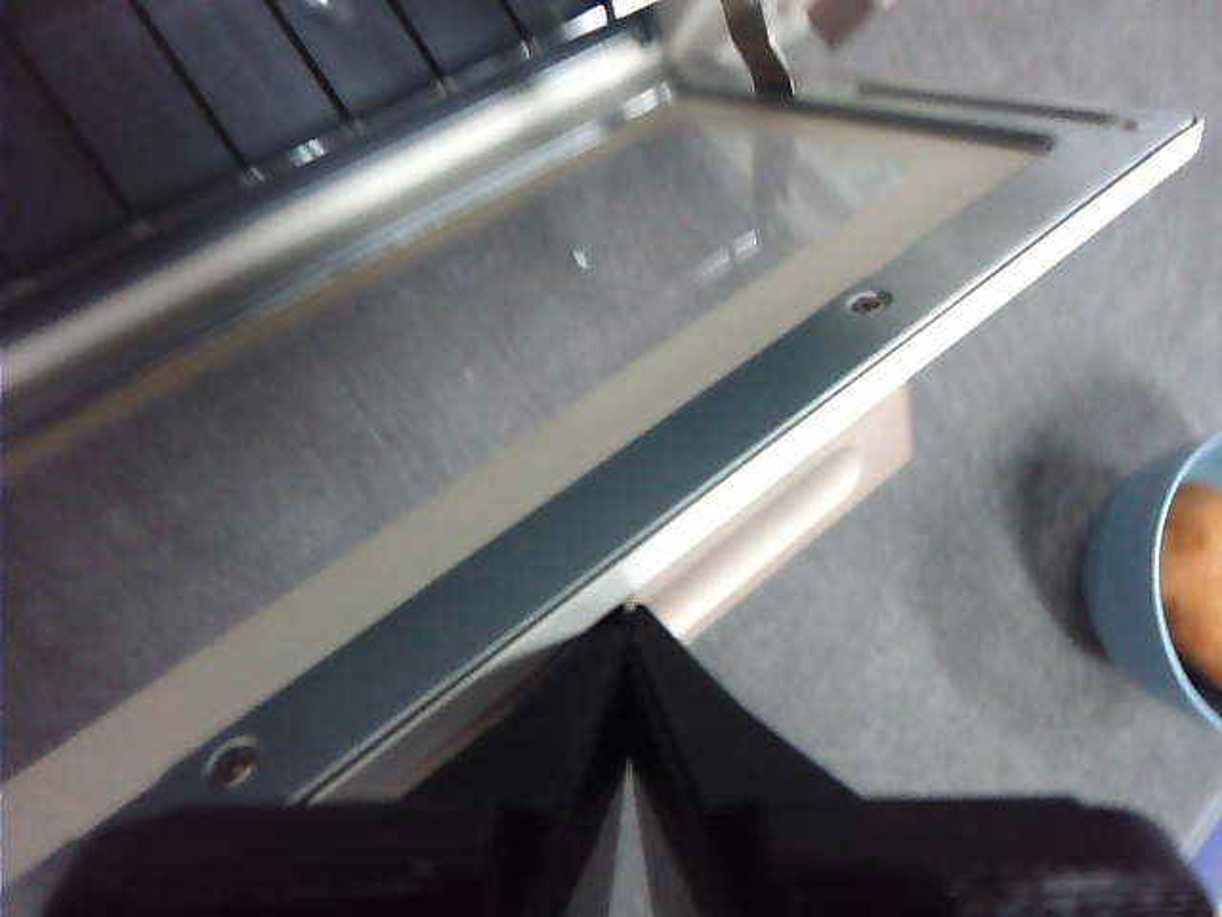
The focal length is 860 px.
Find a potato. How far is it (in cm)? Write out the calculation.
Position in the image: (1190, 583)
Edge pixels: (1191, 484), (1191, 667)
Apparent size = 667 - 484 = 183 px
Physical size ≈ 7.7 cm
Depth = focal length × physical size / apparent size = 860 × 7.7 / 183 = 36.2 cm
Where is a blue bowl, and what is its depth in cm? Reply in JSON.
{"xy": [1127, 533], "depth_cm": 34.6}
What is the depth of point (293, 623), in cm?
14.1
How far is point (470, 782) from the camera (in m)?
0.083
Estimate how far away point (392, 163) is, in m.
0.272
